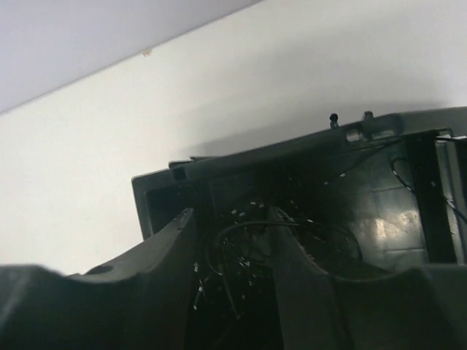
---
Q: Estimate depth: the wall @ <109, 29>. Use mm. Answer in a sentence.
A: The distance between the camera and the wall @ <109, 29> comes out to 212mm.
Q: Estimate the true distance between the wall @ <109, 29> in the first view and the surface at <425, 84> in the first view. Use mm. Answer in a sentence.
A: The surface at <425, 84> in the first view lies at a distance from the wall @ <109, 29> in the first view of about 222mm.
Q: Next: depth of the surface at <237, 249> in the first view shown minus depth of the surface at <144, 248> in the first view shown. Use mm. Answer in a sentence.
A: The surface at <237, 249> in the first view shown sits deeper in the scene than the surface at <144, 248> in the first view shown, by 124mm.
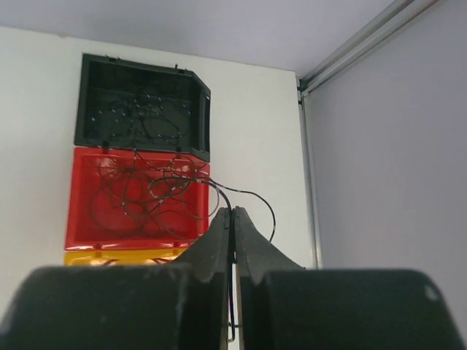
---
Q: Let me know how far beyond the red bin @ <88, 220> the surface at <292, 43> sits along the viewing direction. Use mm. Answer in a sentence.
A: Along the viewing axis, the surface at <292, 43> lies beyond the red bin @ <88, 220> by 106mm.
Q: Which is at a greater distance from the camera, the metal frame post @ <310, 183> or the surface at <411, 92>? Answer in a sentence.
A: Of the metal frame post @ <310, 183> and the surface at <411, 92>, the one sitting further away is the metal frame post @ <310, 183>.
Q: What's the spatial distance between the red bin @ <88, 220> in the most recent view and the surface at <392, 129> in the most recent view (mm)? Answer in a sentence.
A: In the real scene, the red bin @ <88, 220> in the most recent view and the surface at <392, 129> in the most recent view are separated by 446mm, point to point.
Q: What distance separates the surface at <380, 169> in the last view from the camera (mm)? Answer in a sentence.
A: The camera sees the surface at <380, 169> in the last view at a depth of 438mm.
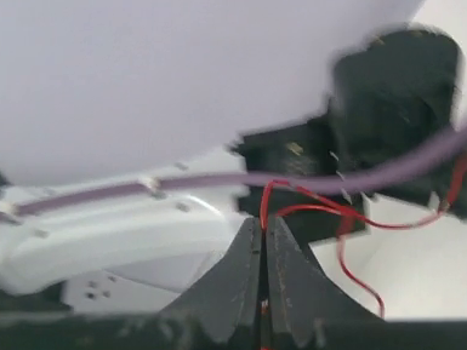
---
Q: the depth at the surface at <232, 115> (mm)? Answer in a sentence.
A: The z-distance from the camera to the surface at <232, 115> is 744mm.
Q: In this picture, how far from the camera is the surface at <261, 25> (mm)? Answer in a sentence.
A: Seen from the camera, the surface at <261, 25> lies at a depth of 670mm.
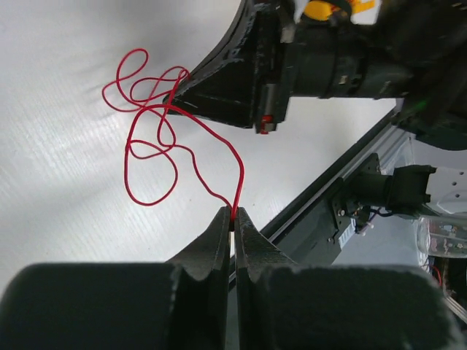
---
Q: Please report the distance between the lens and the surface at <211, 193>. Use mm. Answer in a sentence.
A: The surface at <211, 193> has a depth from the camera of 346mm.
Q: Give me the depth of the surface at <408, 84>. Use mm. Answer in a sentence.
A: The distance between the camera and the surface at <408, 84> comes out to 219mm.
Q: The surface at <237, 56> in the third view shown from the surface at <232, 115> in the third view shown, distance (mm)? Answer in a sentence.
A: distance from the surface at <237, 56> in the third view shown to the surface at <232, 115> in the third view shown is roughly 98mm
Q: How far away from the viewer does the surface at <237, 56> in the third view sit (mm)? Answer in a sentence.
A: Along the camera's viewing axis, the surface at <237, 56> in the third view is 686mm out.
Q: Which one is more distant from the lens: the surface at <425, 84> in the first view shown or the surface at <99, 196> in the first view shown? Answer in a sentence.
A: For the surface at <425, 84> in the first view shown versus the surface at <99, 196> in the first view shown, the deeper object is the surface at <99, 196> in the first view shown.
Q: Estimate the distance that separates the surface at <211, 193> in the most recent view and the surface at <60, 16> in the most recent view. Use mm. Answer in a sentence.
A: As the crow flies, the surface at <211, 193> in the most recent view to the surface at <60, 16> in the most recent view is 221mm.
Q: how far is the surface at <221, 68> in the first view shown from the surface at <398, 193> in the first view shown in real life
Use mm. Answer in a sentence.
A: The Euclidean distance from the surface at <398, 193> in the first view shown to the surface at <221, 68> in the first view shown measures 156mm.
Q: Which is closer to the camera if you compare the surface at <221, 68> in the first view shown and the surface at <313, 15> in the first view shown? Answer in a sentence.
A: From the camera's viewpoint, the closer of the surface at <221, 68> in the first view shown and the surface at <313, 15> in the first view shown is the surface at <313, 15> in the first view shown.
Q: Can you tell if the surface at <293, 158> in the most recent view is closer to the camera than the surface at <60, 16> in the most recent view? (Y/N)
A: N
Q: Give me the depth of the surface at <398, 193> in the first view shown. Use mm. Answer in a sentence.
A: As far as I can tell, the surface at <398, 193> in the first view shown is 180mm from the camera.
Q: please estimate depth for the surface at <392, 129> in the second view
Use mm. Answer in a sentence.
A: The surface at <392, 129> in the second view is at a depth of 420mm.
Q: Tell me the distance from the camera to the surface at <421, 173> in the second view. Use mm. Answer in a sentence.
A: Measured from the camera, the surface at <421, 173> in the second view is 379mm away.
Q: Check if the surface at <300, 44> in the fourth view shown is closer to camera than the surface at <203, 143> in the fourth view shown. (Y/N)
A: Y
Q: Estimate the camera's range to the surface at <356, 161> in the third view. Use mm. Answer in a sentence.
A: In camera coordinates, the surface at <356, 161> in the third view has a depth of 279mm.
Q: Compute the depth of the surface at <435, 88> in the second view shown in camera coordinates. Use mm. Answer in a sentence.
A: The surface at <435, 88> in the second view shown has a depth from the camera of 362mm.
